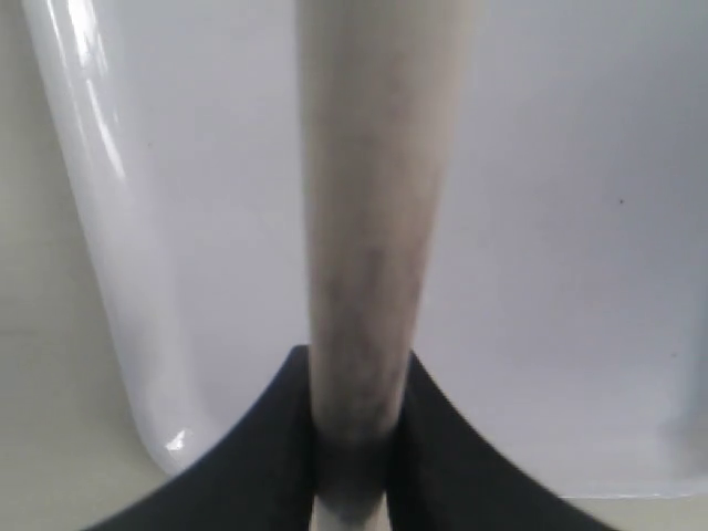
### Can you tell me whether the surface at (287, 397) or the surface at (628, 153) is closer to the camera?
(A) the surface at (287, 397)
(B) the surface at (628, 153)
A

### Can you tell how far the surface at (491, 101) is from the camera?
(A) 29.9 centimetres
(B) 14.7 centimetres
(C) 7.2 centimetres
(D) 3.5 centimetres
B

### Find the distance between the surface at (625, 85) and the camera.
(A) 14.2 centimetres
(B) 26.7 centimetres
A

